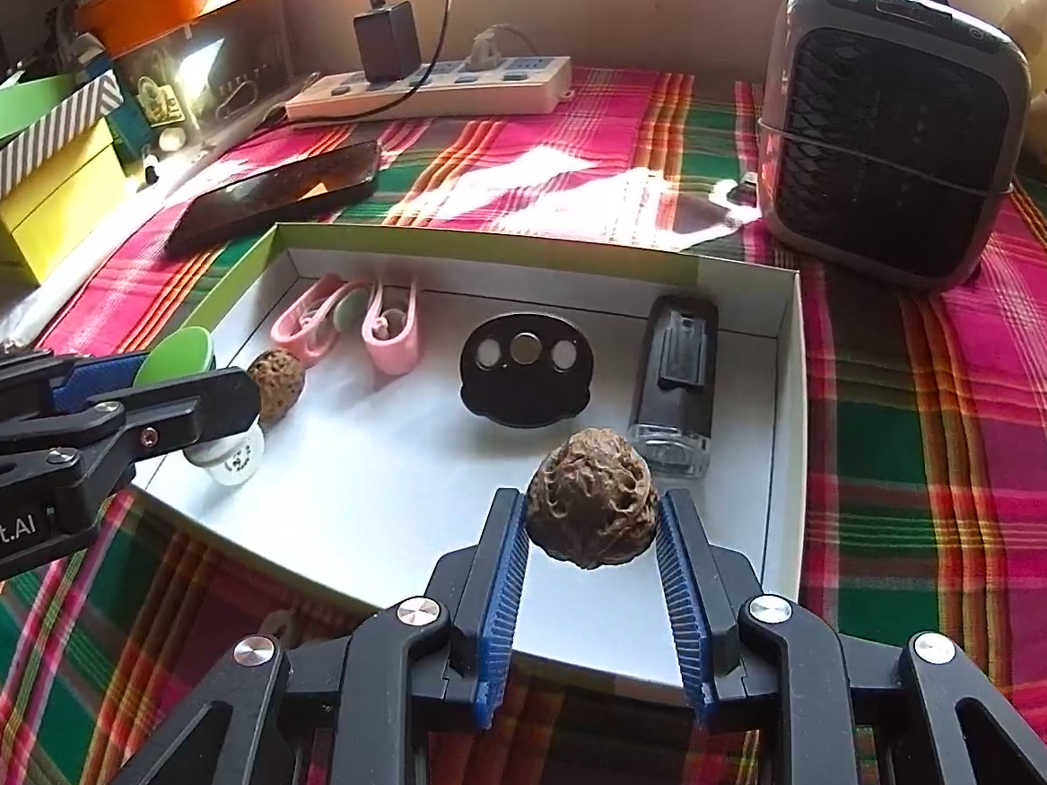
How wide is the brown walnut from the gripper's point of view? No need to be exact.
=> 0.03 m or so.
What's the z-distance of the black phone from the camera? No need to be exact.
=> Estimated at 0.31 m.
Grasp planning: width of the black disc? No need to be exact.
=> Roughly 0.05 m.
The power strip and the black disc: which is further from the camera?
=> Looks like the power strip.
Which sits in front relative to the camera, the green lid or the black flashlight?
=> The green lid, I think.
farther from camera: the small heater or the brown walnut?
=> The small heater, I'd say.
